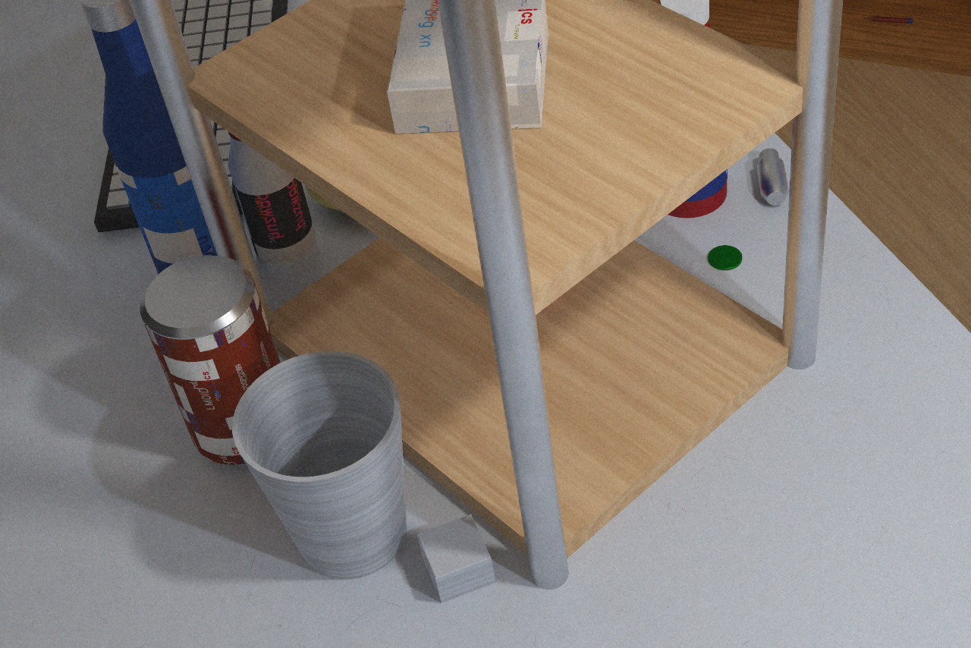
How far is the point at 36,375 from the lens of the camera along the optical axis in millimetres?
950

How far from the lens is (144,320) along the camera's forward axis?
80.3 cm

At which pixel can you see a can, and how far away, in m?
(208, 344), 0.795 m

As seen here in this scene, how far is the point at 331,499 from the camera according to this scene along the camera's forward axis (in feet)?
2.422

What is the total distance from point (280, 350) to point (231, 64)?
212mm

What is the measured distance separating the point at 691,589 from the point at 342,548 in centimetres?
19.1

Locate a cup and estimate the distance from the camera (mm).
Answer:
[325, 436], 819 mm

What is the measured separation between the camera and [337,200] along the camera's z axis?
724mm

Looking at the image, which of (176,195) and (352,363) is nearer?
(352,363)

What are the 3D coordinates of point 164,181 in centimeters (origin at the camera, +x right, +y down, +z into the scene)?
(-20.2, -8.9, 90.0)

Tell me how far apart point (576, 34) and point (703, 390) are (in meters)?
0.226

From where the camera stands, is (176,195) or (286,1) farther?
(286,1)

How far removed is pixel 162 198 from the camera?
2.982 feet

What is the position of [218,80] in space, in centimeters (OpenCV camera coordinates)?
(-14.8, -13.5, 79.2)

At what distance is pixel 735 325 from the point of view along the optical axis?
0.888 meters

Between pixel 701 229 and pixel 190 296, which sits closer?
pixel 190 296

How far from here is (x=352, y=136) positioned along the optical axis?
744 millimetres

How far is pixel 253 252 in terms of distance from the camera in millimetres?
1010

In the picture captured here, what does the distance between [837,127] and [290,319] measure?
1729 mm
